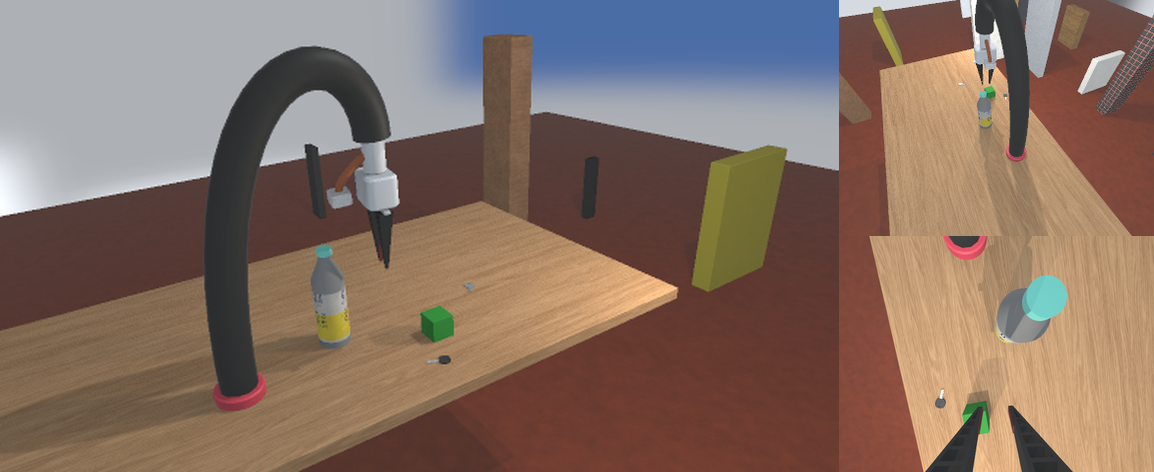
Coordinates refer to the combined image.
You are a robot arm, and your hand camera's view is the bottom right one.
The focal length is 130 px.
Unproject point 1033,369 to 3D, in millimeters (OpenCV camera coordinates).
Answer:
(88, 37, 309)

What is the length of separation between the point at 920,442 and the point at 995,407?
0.654ft

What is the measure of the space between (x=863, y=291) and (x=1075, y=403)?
1.594 metres

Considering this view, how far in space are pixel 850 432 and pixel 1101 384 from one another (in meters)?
1.836

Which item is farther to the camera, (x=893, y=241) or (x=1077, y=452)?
(x=1077, y=452)

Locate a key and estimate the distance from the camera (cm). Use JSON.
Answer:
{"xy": [940, 401], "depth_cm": 30.3}

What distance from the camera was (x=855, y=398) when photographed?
110.9 centimetres

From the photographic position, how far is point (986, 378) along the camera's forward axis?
0.306 meters

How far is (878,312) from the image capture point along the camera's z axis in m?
1.064

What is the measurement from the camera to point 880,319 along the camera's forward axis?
1069 millimetres

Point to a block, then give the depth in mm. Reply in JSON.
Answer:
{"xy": [985, 421], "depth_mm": 264}

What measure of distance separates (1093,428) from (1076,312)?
0.958 ft

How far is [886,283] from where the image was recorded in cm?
28.2

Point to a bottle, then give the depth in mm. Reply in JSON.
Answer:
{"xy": [1035, 305], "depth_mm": 94}

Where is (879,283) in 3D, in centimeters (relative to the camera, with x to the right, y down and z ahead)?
(-95.0, -57.2, 104.8)

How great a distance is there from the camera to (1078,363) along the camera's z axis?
0.313m

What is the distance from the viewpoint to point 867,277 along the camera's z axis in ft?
3.417

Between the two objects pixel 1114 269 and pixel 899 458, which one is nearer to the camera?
pixel 1114 269

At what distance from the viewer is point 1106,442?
331 millimetres
